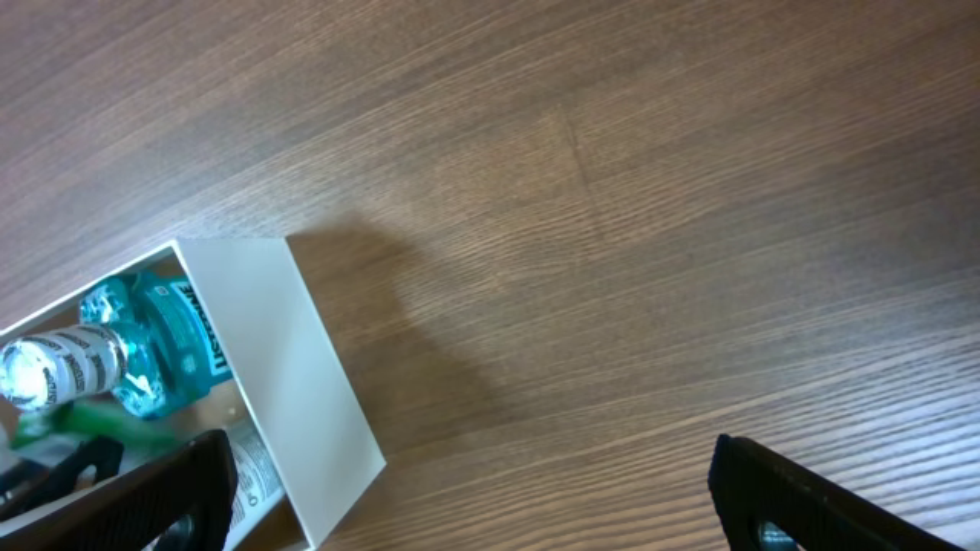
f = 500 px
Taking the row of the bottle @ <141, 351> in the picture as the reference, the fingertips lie below it.
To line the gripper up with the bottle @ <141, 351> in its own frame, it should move 0.165 m left and 0.060 m down.
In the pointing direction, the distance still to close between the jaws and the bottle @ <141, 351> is 0.125 m.
